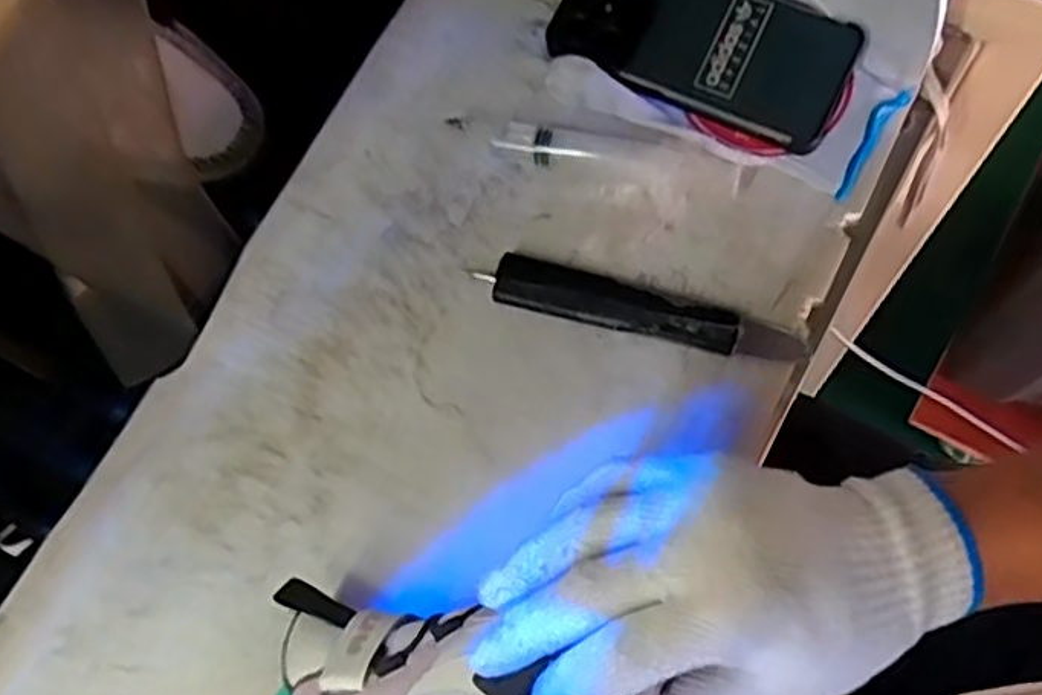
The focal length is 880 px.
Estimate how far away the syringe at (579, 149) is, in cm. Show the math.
Edges: (444, 126), (757, 170)
Actual size ~ 17.3 cm
Size in pixels = sqrt((757 - 444)**2 + (170 - 126)**2) = 316 px
Depth = focal length * actual size / size in pixels = 880 * 17.3 / 316 = 48.2 cm
